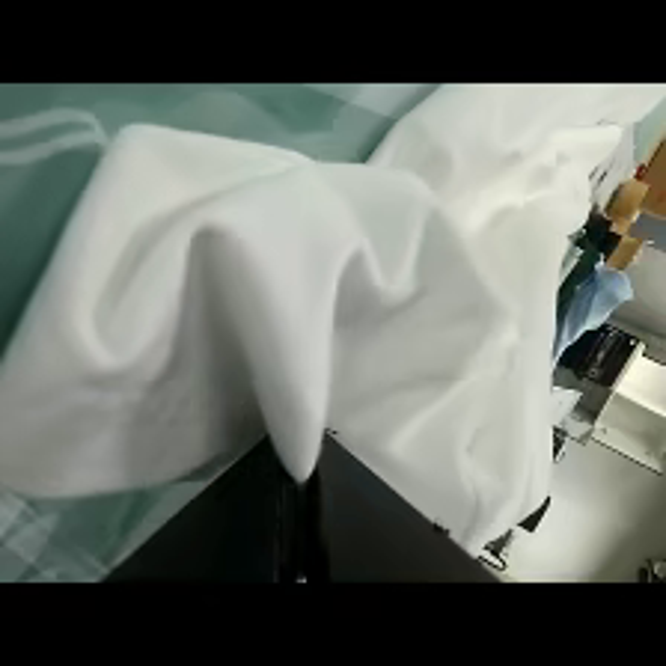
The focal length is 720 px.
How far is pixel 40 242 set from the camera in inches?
4.55

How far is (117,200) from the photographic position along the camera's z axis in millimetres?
119

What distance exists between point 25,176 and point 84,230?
14 mm

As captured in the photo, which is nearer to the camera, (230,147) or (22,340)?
(22,340)

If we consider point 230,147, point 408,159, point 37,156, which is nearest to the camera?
point 37,156

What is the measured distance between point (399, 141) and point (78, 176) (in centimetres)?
12.4

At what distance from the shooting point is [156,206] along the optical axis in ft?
0.404

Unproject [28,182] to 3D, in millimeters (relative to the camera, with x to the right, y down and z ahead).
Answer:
(-42, -24, 107)

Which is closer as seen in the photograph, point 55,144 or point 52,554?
point 55,144

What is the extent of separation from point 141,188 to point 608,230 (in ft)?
3.600

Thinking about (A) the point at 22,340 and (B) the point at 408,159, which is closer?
(A) the point at 22,340

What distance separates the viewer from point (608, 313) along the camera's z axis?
0.945 m

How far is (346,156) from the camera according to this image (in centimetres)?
20.0

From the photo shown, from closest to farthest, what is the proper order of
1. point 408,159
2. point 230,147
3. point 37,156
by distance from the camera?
1. point 37,156
2. point 230,147
3. point 408,159

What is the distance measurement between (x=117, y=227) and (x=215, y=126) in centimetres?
3.5

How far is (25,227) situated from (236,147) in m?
0.049

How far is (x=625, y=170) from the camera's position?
1483mm

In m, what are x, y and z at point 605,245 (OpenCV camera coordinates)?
(0.452, -0.152, 1.090)

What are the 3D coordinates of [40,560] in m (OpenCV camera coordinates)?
(-0.060, 0.048, 0.159)

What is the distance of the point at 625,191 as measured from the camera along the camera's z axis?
1557 mm

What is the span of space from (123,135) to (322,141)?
0.241 ft

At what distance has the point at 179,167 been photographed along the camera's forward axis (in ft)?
0.423

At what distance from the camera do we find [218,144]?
0.454ft
